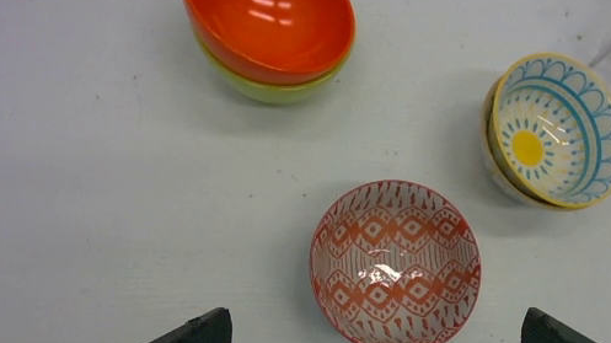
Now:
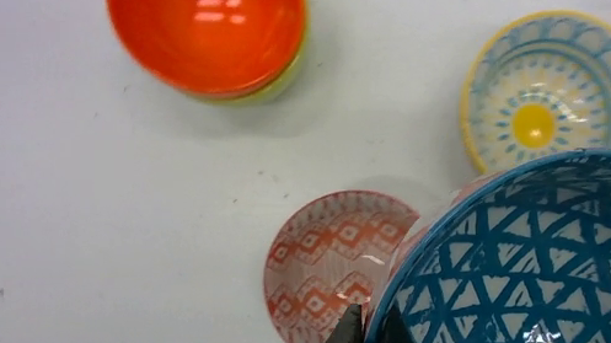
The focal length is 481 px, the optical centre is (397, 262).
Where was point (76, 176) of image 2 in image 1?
[65, 157]
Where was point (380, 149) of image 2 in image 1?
[394, 159]
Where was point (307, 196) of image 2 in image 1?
[326, 196]
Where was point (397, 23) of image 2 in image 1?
[406, 57]
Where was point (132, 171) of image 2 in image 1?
[135, 157]
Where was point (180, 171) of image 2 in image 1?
[191, 162]
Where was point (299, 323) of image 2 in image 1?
[333, 311]
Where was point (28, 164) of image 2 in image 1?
[2, 138]
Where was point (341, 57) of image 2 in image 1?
[357, 77]
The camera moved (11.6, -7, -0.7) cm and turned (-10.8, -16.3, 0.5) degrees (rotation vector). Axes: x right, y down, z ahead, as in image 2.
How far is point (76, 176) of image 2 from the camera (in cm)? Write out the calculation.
Match in image 1: (65, 157)
Lens distortion: small
Without the rotation = (65, 157) rotated by (10.8, 16.3, -0.5) degrees = (225, 81)
Parallax in x = 225 - 76 = 149 px
Pixels from centre = 225 - 397 = -172 px
Depth = (focal length * move right - pixels from centre * move ahead) / parallax = (481 * 11.6 - (-172) * (-0.7)) / 149 = (5579.6 - 120.4) / 149 = 5459.2 / 149 = 36.6 cm
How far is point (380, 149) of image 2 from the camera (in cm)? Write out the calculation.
Match in image 1: (394, 159)
Lens distortion: small
Without the rotation = (394, 159) rotated by (10.8, 16.3, -0.5) degrees = (538, 51)
Parallax in x = 538 - 380 = 158 px
Pixels from centre = 538 - 397 = 141 px
Depth = (focal length * move right - pixels from centre * move ahead) / parallax = (481 * 11.6 - 141 * (-0.7)) / 158 = (5579.6 - (-98.7)) / 158 = 5678.3 / 158 = 35.9 cm
